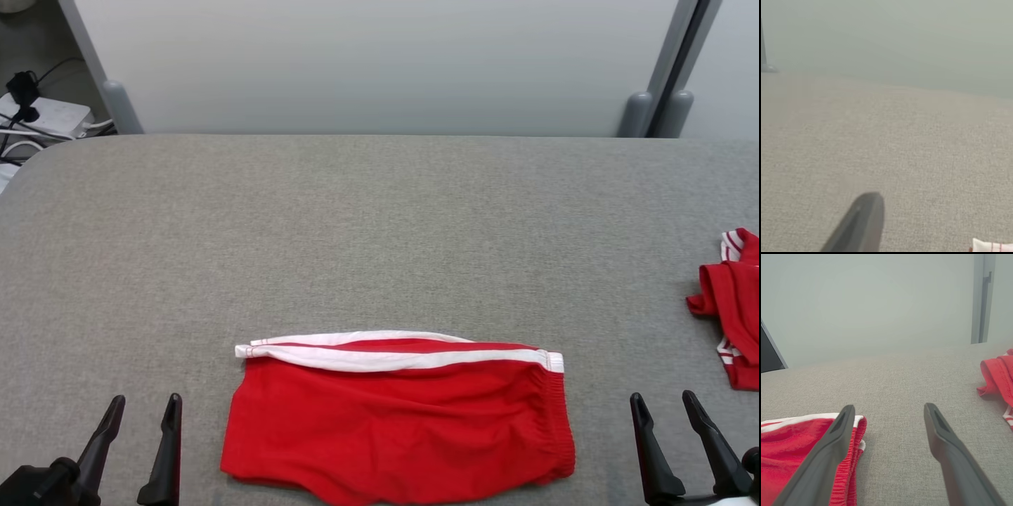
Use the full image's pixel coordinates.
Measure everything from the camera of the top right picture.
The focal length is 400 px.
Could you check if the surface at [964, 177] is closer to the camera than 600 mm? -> yes
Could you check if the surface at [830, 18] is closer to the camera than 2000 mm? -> yes
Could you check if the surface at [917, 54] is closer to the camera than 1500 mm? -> yes
